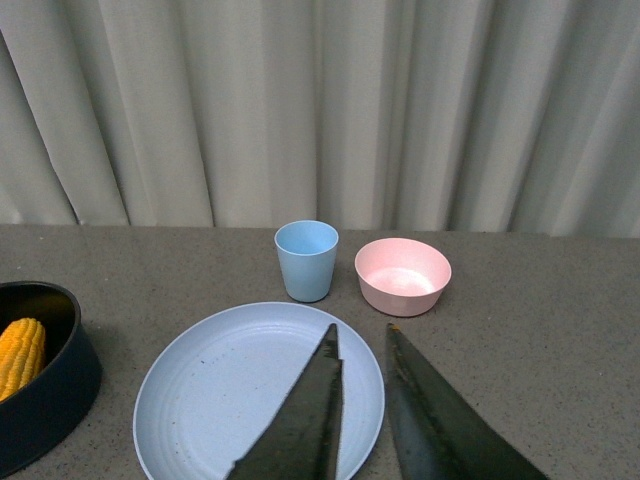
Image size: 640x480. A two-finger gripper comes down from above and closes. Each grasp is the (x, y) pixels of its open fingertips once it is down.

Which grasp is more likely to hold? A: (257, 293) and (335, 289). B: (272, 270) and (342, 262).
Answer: B

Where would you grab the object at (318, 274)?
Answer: [[271, 272], [344, 268]]

